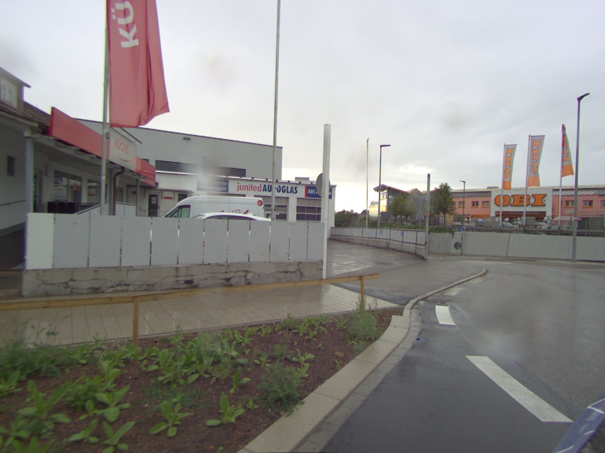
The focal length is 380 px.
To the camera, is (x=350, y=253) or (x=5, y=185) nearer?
(x=5, y=185)

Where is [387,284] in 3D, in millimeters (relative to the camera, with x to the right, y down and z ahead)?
(2168, 1422, 9612)

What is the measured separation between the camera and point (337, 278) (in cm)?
1017

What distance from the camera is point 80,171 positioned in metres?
19.5

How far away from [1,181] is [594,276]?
1950 cm

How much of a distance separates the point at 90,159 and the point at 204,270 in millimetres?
6535

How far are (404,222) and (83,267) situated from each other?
6723 cm

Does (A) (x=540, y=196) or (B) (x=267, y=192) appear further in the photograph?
(A) (x=540, y=196)

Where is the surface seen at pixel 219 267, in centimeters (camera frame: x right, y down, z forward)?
(-173, 83, 786)

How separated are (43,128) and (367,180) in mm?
21172

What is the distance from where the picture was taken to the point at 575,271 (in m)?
14.8

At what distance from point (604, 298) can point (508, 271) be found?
6.05 meters

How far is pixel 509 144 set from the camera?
122ft

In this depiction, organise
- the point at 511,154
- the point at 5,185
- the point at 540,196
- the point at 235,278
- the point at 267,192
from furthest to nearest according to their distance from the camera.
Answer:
the point at 540,196, the point at 511,154, the point at 267,192, the point at 5,185, the point at 235,278

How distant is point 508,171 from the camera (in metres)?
37.3

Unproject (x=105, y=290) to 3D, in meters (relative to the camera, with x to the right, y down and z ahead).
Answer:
(-3.53, 1.10, 6.69)

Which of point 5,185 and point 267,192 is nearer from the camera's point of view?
point 5,185

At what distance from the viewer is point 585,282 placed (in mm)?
11359

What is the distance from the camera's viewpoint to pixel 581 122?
18859 millimetres

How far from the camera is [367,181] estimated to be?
87.1 feet

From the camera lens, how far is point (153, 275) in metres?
7.13

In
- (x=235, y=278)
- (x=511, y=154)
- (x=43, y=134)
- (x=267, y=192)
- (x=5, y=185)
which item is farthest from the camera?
(x=511, y=154)

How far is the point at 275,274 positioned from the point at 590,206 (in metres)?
76.5
